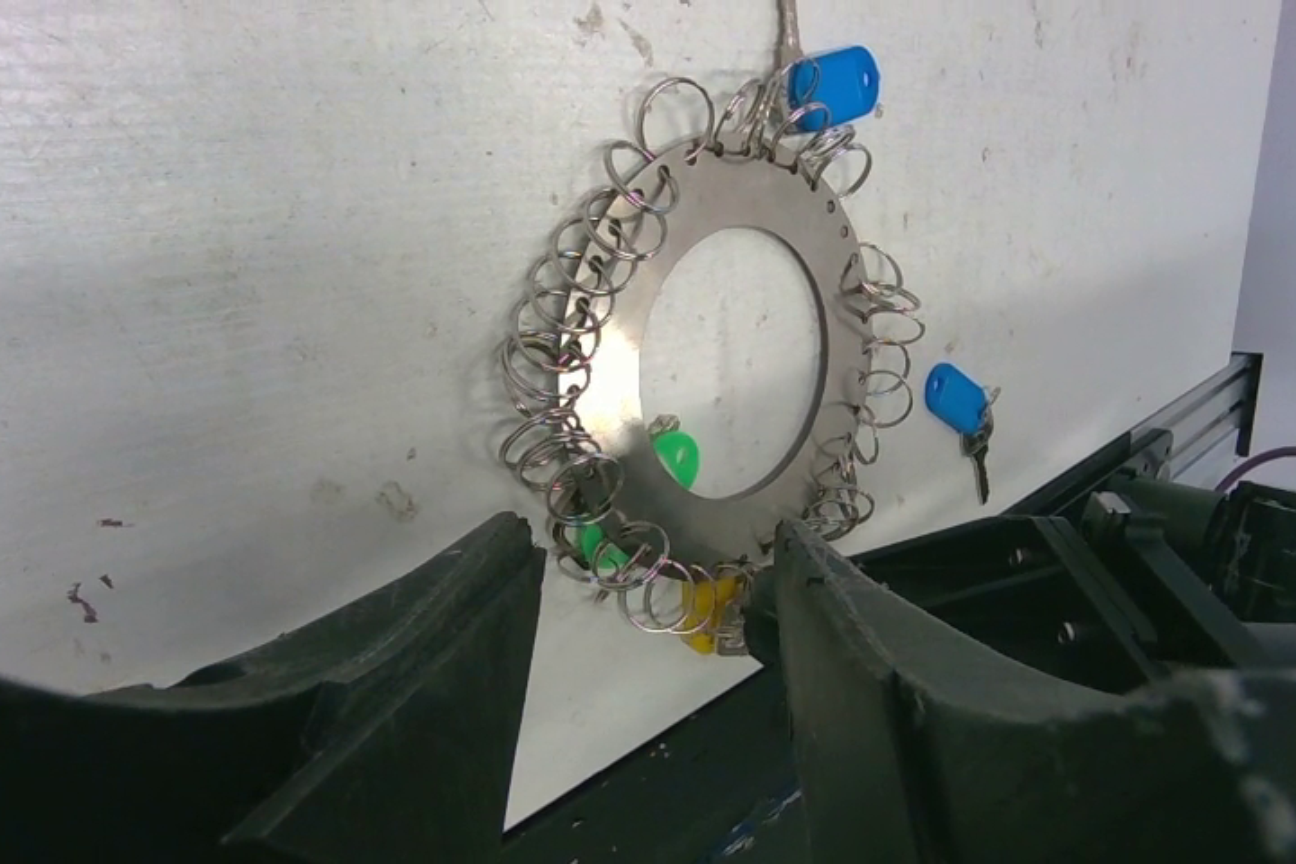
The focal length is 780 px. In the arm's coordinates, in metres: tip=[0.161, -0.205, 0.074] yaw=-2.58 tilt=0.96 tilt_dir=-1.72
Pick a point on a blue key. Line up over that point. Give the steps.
Blue key: pixel (832, 80)
Spot straight below the gripper: (480, 465)
Error right in the picture ~ 0.126 m
Error up in the picture ~ 0.110 m
Picture right, in the arm's axes = (cos(yaw), sin(yaw)) = (cos(-2.58), sin(-2.58)) = (-0.846, -0.533)
Picture up, in the arm's axes = (-sin(yaw), cos(yaw)) = (0.533, -0.846)
Move = error right * picture right + error up * picture up = 0.126 * (-0.846, -0.533) + 0.110 * (0.533, -0.846) = (-0.048, -0.160) m
Target = tip + move = (0.161, -0.205) + (-0.048, -0.160) = (0.113, -0.365) m
Distance to move = sqrt((-0.048)**2 + (-0.160)**2) = 0.167 m
Lined up to begin with (within 0.02 m)? 0.167 >= 0.02, so no
